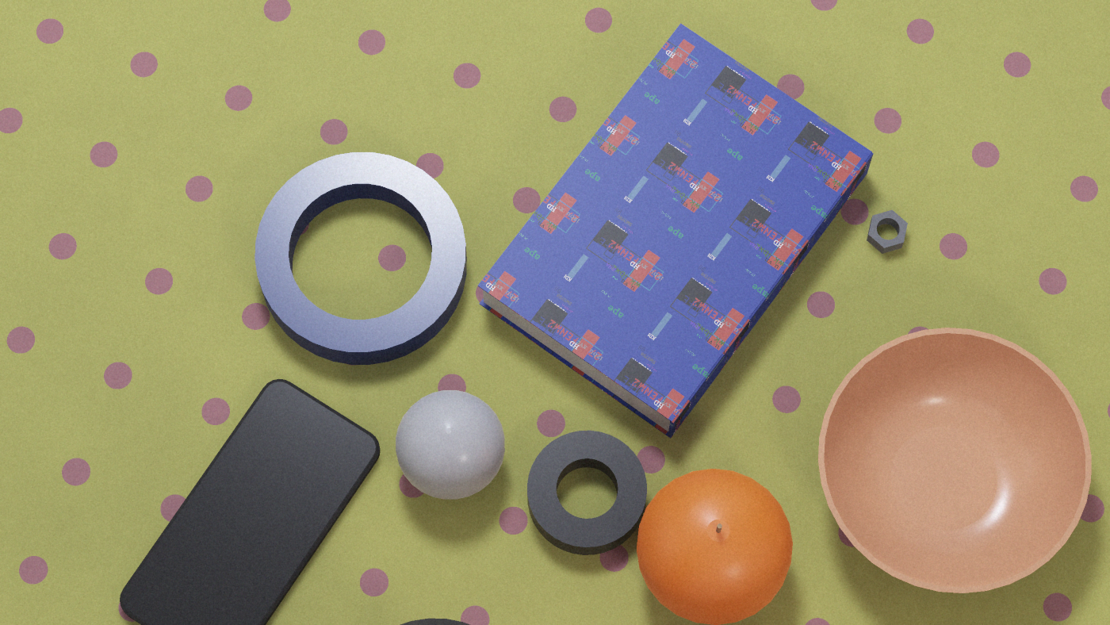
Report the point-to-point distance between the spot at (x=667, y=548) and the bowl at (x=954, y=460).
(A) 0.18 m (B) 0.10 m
A
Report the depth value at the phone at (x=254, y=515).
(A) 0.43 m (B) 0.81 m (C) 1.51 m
C
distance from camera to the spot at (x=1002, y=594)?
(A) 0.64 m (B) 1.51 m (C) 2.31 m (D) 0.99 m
B
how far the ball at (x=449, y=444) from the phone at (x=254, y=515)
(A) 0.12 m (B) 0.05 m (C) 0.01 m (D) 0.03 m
A
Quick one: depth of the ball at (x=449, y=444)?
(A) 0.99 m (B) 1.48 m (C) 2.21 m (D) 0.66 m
B
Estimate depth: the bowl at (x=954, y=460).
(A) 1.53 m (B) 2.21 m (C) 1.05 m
A
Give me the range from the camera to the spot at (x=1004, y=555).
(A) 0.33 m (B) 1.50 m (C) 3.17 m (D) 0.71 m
B
